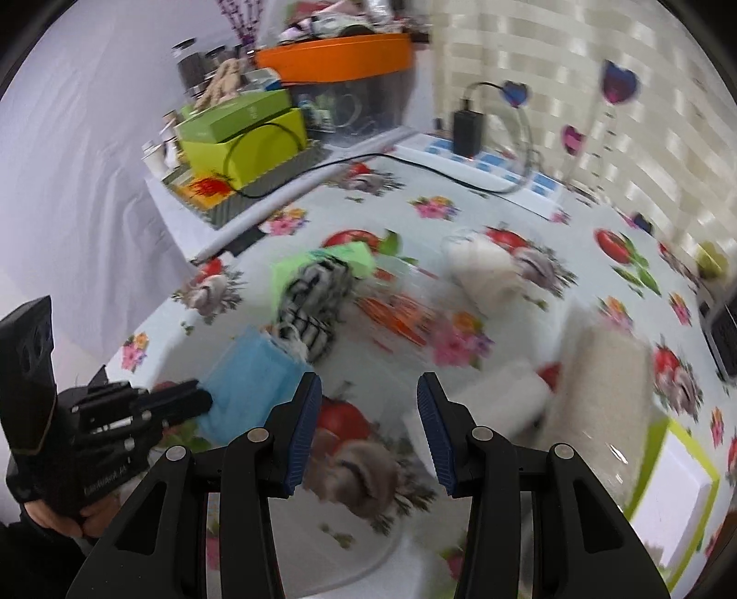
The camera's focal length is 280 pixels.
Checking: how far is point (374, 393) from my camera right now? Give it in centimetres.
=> around 20.3 centimetres
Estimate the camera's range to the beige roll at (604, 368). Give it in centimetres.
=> around 12.9 centimetres
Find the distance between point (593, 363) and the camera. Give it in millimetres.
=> around 137 millimetres
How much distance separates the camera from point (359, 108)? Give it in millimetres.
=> around 423 millimetres
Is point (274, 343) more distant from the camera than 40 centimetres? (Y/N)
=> N
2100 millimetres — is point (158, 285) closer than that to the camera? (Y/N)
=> Y
